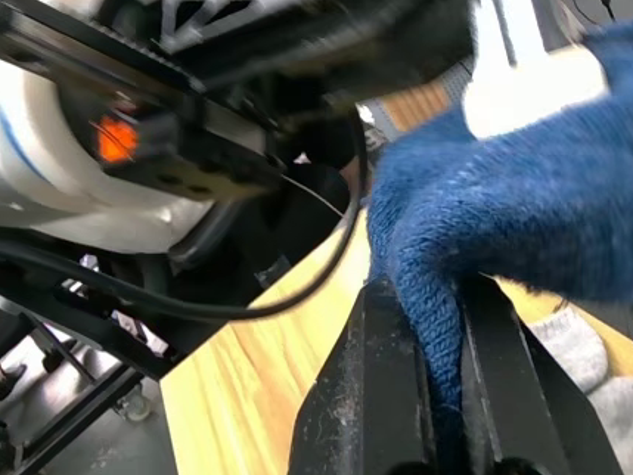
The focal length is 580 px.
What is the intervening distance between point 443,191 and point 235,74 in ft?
0.209

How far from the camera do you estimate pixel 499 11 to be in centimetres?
9.7

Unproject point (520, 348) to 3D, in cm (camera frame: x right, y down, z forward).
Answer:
(2.4, 1.3, 6.7)

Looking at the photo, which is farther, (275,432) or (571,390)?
(275,432)

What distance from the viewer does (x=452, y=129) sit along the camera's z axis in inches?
3.92

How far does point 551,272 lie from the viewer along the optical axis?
7.3 centimetres

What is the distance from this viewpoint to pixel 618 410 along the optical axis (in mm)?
291

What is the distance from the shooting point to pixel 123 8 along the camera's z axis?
0.128m

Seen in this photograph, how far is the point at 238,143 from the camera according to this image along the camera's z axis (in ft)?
0.457

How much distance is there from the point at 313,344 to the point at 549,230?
17.50 inches

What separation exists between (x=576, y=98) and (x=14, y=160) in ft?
0.488

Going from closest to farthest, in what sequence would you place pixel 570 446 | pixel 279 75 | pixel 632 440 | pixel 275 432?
pixel 570 446 → pixel 279 75 → pixel 632 440 → pixel 275 432

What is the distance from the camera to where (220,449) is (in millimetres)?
471

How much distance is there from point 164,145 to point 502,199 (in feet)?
0.270

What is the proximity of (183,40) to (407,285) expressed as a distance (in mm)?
77

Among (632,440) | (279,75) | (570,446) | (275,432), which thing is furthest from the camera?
(275,432)

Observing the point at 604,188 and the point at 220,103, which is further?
the point at 220,103

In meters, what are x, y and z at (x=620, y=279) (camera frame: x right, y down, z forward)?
(0.040, 0.006, 0.072)

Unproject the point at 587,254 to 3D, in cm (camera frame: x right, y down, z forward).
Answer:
(3.5, 0.2, 7.0)

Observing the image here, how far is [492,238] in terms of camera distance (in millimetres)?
71

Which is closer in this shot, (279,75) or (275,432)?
(279,75)

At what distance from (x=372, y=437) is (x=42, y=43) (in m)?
0.095

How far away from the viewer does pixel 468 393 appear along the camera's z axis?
0.066 meters
